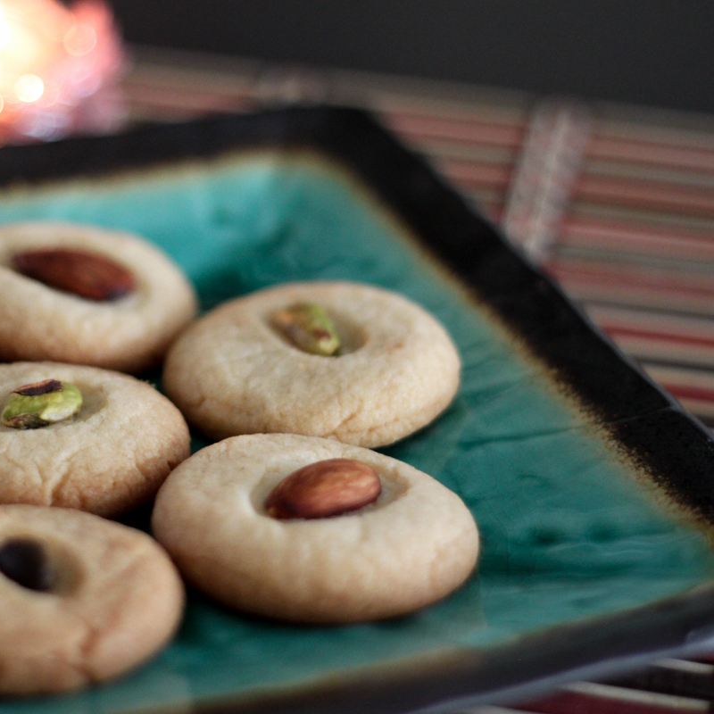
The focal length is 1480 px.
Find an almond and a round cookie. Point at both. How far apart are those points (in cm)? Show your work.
Almond: pixel (76, 273), depth ≈ 30.5 cm
Round cookie: pixel (311, 549), depth ≈ 23.1 cm
Offset in the image plane ≈ 6.3 cm
Depth offset = 30.5 - 23.1 = 7.4 cm
Total distance = √(offset in the image plane² + depth offset²) = √(6.3² + 7.4²) = 9.7 cm
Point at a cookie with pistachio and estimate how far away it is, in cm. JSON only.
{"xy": [41, 439], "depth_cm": 25.7}
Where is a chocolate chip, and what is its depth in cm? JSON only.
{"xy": [24, 564], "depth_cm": 22.7}
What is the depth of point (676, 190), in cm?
39.6
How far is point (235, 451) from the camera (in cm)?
25.7
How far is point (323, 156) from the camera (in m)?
0.366
